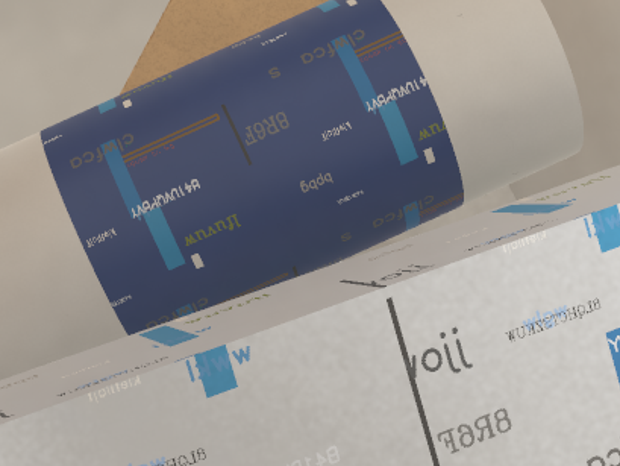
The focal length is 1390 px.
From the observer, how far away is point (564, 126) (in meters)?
0.420

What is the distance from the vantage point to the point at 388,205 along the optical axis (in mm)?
416

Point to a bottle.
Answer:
(164,204)

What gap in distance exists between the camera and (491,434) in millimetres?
323

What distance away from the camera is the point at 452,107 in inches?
16.01

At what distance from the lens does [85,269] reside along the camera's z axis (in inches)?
15.71

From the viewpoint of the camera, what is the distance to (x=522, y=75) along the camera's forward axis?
0.408m

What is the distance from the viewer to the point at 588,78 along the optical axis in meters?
0.526

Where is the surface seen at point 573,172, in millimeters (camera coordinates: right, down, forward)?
(107, -25, 573)

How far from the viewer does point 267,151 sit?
402 mm

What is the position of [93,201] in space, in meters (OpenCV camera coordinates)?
(-0.063, -0.009, 0.399)
